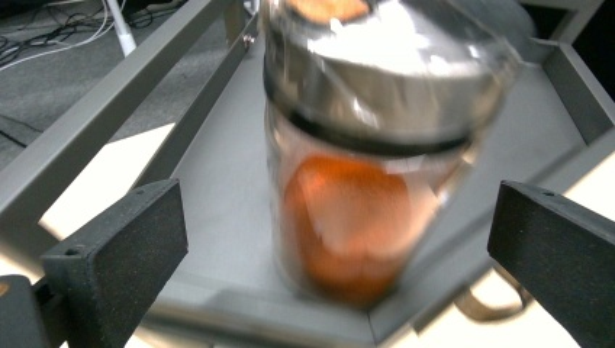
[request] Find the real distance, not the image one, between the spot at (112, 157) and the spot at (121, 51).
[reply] around 4.9 feet
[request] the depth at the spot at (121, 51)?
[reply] around 5.0 feet
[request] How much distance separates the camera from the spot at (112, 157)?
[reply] around 1.1 feet
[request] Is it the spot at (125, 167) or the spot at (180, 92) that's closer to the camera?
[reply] the spot at (125, 167)
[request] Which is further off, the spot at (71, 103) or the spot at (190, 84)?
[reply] the spot at (190, 84)
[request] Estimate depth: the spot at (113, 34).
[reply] around 5.3 feet
